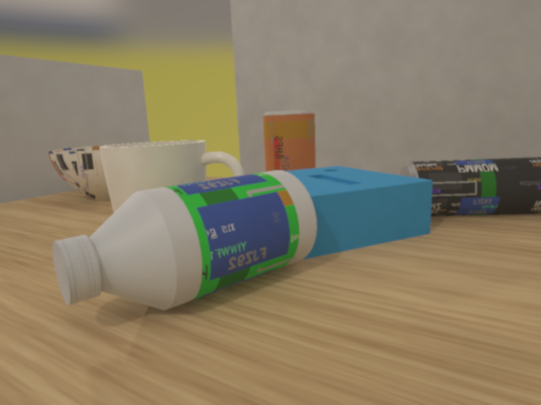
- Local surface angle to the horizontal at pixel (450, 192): 88 deg
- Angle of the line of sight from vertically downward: 78 deg
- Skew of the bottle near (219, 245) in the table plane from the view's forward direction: 51 deg
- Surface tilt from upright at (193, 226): 31 deg
